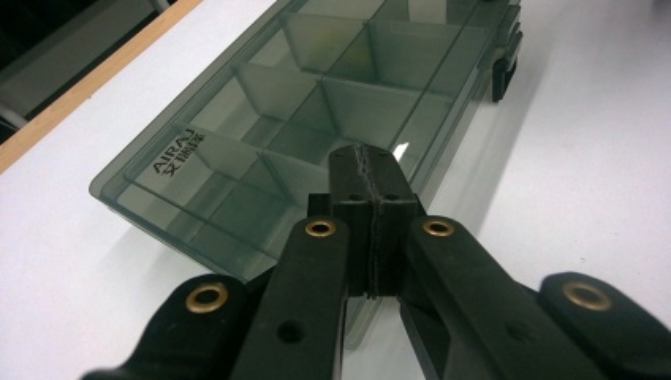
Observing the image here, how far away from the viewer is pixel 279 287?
2.43 inches

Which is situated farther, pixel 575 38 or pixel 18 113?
pixel 18 113

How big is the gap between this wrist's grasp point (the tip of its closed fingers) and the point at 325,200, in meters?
0.019

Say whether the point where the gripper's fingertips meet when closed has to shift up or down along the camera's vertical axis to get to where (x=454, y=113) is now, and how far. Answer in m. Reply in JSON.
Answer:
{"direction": "up", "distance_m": 0.032}

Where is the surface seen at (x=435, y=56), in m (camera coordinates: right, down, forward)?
(0.052, -0.069, 0.176)

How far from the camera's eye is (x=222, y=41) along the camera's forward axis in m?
0.302

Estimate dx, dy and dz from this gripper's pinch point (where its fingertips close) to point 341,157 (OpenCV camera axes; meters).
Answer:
(-0.008, -0.013, 0.002)

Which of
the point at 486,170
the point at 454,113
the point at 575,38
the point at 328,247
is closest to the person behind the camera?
the point at 328,247

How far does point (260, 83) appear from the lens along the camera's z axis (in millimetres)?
192

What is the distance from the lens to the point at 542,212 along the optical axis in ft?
0.469

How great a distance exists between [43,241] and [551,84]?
31.2cm

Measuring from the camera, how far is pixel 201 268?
170mm

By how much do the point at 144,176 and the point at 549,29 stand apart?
0.799 ft

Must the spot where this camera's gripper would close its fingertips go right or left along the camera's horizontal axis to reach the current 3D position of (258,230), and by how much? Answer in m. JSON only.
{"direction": "left", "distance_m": 0.045}

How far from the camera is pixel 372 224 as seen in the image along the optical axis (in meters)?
0.088

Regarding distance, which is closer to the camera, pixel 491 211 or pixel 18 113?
pixel 491 211

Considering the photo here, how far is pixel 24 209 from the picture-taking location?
9.26 inches

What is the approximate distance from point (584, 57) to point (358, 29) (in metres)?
0.124

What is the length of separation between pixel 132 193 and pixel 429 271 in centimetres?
14.4

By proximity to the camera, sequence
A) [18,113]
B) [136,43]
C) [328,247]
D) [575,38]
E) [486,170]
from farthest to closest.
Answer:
[18,113] → [136,43] → [575,38] → [486,170] → [328,247]

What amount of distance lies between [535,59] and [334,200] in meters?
0.175

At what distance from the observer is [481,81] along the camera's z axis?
166 mm

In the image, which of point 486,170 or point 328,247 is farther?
point 486,170

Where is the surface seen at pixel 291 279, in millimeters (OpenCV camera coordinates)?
(-8, 16, 63)

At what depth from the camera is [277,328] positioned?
0.053 meters

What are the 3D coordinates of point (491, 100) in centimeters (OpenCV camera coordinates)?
(8.4, -4.8, 18.5)

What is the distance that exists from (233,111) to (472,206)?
14.2 centimetres
